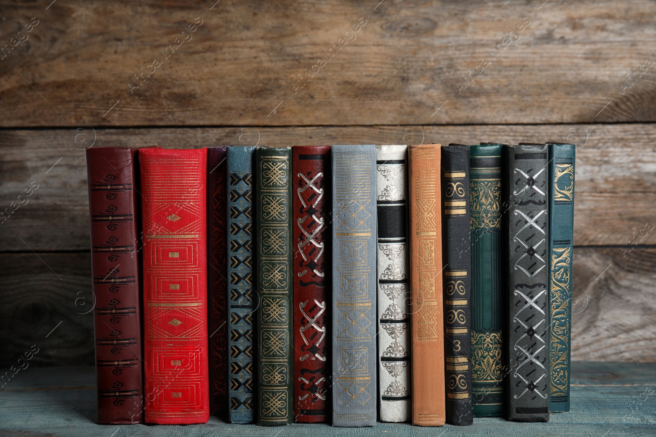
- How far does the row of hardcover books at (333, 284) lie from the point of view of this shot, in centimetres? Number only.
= 51.9
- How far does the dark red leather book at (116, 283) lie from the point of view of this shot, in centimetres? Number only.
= 51.9
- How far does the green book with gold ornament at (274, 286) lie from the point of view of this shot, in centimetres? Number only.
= 52.0
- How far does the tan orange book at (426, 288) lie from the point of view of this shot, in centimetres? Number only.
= 52.0
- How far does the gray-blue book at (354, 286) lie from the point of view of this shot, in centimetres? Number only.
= 51.8
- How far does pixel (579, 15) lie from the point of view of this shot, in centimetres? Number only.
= 66.1
